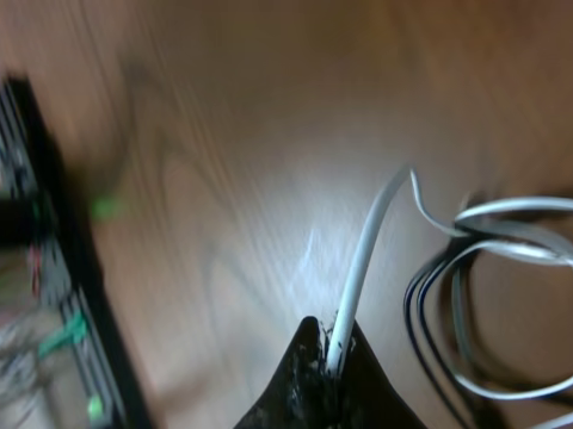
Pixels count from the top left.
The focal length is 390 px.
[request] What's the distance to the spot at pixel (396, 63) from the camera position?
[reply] 24.8 cm
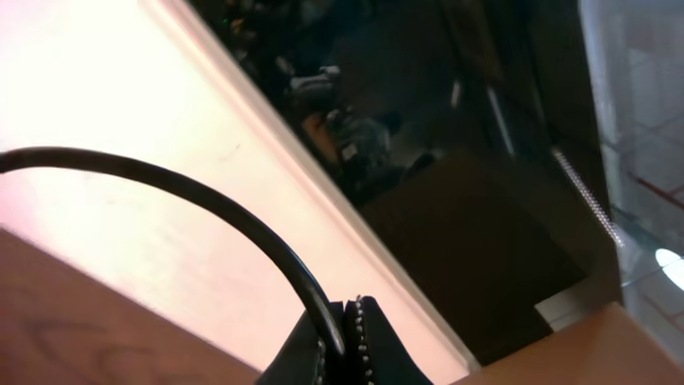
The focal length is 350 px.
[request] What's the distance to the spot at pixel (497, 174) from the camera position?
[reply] 76.6 cm
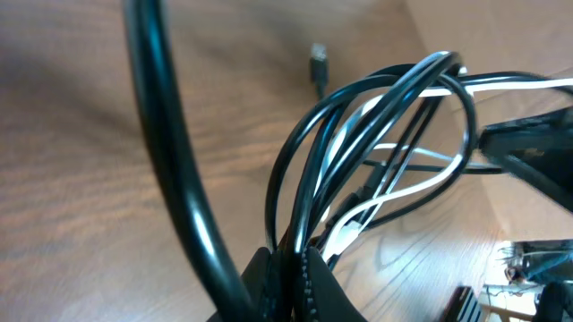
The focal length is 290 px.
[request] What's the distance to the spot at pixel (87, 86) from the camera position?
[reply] 26.5 cm
